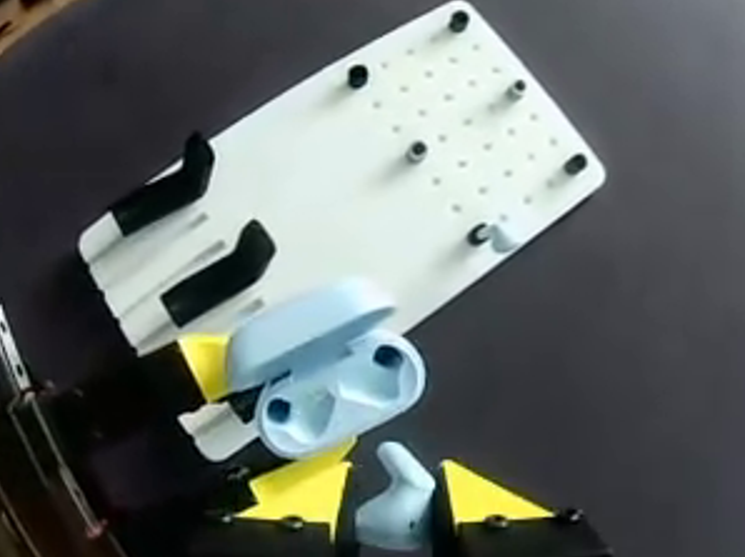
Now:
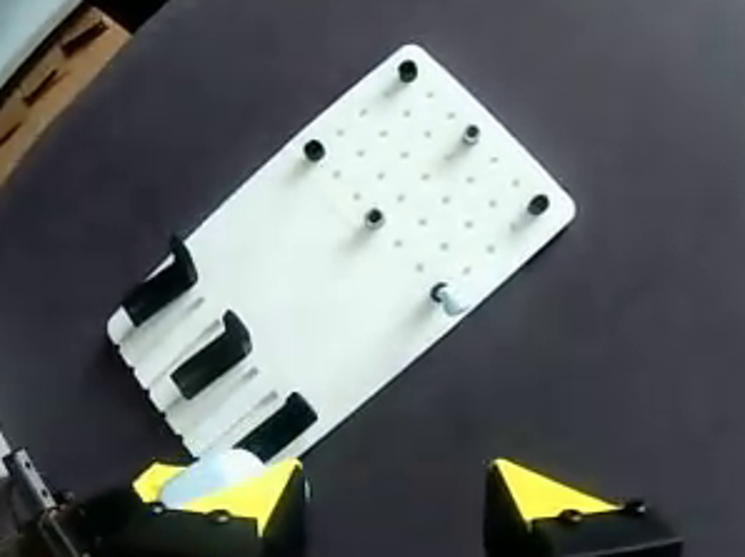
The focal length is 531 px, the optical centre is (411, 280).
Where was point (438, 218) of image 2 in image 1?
[479, 162]
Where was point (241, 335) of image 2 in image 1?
[263, 250]
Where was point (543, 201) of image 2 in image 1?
[581, 160]
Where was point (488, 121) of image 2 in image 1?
[531, 81]
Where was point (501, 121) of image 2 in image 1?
[542, 84]
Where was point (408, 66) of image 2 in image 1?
[460, 16]
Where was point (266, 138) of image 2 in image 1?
[295, 65]
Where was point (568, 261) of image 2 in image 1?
[592, 227]
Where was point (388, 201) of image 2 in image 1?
[430, 138]
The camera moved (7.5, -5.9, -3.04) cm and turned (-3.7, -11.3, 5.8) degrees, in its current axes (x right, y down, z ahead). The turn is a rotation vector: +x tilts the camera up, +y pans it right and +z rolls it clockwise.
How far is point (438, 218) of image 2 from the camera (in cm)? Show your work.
Match in image 1: (479, 162)
Lens distortion: small
With the camera's turn undone = (479, 162) rotated by (3.7, 11.3, -5.8) degrees = (577, 107)
Disparity in x = 577 - 438 = 139 px
Pixels from centre = 577 - 411 = 166 px
Depth = (focal length · move right - pixels from centre · move ahead) / disparity = (531 · 7.5 - 166 · (-3.04)) / 139 = (3982.5 - (-504.64)) / 139 = 4487.14 / 139 = 32.3 cm
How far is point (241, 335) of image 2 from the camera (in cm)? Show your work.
Match in image 1: (263, 250)
Lens distortion: too large to triangulate
Depth ≈ 29.4 cm
